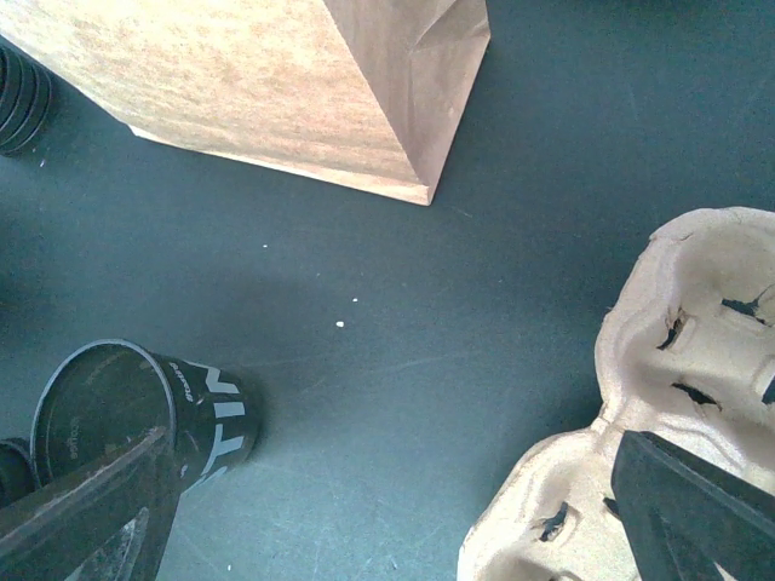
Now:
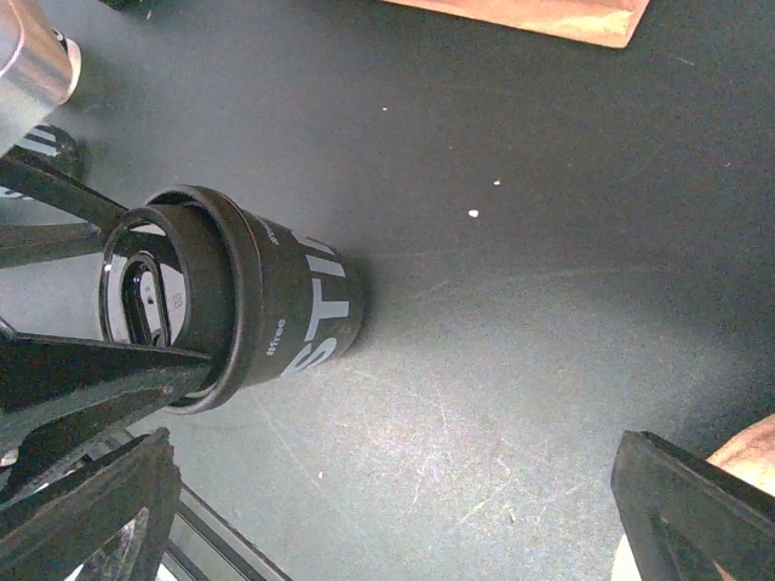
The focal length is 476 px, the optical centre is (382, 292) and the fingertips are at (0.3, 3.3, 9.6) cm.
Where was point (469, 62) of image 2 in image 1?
[326, 211]
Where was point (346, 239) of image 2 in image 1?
[240, 353]
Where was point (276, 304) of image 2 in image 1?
[188, 424]
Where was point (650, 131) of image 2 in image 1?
[453, 260]
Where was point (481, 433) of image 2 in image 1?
[363, 499]
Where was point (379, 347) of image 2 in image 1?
[275, 440]
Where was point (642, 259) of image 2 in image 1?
[459, 348]
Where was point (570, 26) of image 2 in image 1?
[393, 191]
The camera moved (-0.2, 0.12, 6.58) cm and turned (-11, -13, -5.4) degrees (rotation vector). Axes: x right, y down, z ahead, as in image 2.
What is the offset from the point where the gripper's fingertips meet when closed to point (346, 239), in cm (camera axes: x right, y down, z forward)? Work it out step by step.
In image 1: (240, 353)
Lens distortion: small, but there's too little parallax to triangulate reliably
Estimated depth: about 26.3 cm
Right of the camera = (x - centre x) * depth / focal length = (346 - 382) * 26.3 / 476 = -2.0 cm
Down from the camera = (y - centre y) * depth / focal length = (239 - 292) * 26.3 / 476 = -2.9 cm
Offset = (right, down, depth) - fingertips = (-2.0, -2.9, 26.3) - (0.3, 3.3, 9.6) = (-2.3, -6.2, 16.7) cm
If I closed now, would that point be between the fingertips? no
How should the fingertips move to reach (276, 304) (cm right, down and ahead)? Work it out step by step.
In image 1: (188, 424)
Lens distortion: too large to triangulate
Estimated depth: about 17.2 cm
Right of the camera = (x - centre x) * depth / focal length = (276 - 382) * 17.2 / 476 = -3.8 cm
Down from the camera = (y - centre y) * depth / focal length = (304 - 292) * 17.2 / 476 = 0.4 cm
Offset = (right, down, depth) - fingertips = (-3.8, 0.4, 17.2) - (0.3, 3.3, 9.6) = (-4.1, -2.9, 7.6) cm
If I closed now, would that point be between the fingertips? no
